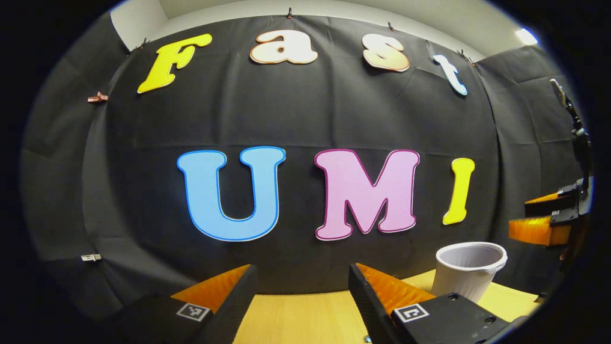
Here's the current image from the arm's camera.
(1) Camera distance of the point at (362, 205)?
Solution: Approx. 53cm.
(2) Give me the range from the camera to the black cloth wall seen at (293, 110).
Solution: Approx. 52cm.
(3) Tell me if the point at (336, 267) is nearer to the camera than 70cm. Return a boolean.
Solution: True
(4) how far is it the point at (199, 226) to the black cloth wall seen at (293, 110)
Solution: Approx. 47cm.
